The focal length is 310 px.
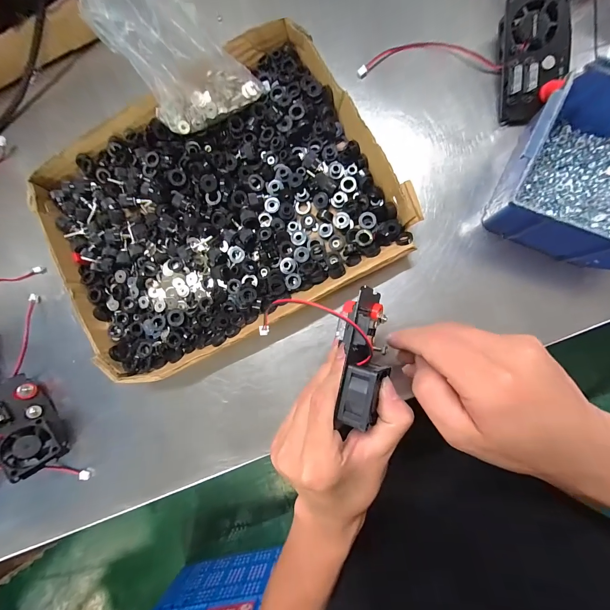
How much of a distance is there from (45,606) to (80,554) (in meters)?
0.208

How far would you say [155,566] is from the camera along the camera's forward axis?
3.578 ft

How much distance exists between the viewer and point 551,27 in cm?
26.4

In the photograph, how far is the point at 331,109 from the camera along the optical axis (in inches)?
11.38

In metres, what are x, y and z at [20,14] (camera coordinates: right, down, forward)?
(-0.308, -0.315, 0.332)

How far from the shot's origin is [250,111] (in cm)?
29.8

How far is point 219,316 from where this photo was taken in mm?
292

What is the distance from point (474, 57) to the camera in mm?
292

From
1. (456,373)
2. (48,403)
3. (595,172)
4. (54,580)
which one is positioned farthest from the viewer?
(54,580)

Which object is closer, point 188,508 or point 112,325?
point 112,325

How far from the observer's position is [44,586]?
3.600ft

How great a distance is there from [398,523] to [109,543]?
55.81 inches

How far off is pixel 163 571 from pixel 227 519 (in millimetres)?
261

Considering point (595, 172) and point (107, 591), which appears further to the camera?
point (107, 591)

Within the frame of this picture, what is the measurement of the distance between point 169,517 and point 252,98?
133.8 centimetres

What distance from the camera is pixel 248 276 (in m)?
0.298

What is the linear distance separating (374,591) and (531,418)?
0.247 metres

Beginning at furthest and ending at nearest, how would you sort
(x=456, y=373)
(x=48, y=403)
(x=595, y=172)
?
(x=48, y=403)
(x=595, y=172)
(x=456, y=373)

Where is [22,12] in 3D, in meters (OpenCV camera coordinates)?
(-0.307, -0.317, 0.333)

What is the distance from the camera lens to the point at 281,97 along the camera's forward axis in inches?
11.63

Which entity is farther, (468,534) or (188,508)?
(188,508)

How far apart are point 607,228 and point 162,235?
40.0 centimetres

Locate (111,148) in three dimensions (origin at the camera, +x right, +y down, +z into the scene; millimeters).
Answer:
(-197, -159, 312)
